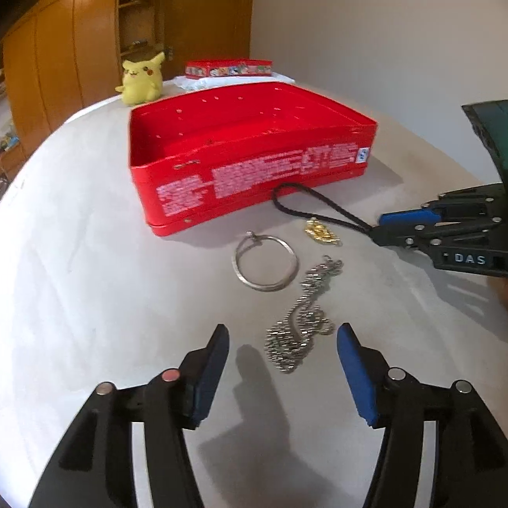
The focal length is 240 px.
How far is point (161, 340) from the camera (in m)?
0.129
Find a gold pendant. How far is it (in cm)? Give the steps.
Location: (322, 233)
Edge pixels: (305, 223), (338, 246)
Size in pixels = sqrt((338 - 305)^2 + (246 - 223)^2) = 40 px
True size ≈ 3.2 cm
Depth = focal length * true size / size in pixels = 240 * 3.2 / 40 = 19.2 cm
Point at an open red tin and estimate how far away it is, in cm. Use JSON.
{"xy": [243, 172], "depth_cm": 17.9}
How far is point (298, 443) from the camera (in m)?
0.101
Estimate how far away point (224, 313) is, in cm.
14.5
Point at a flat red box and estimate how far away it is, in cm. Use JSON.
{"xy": [228, 70], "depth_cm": 54.5}
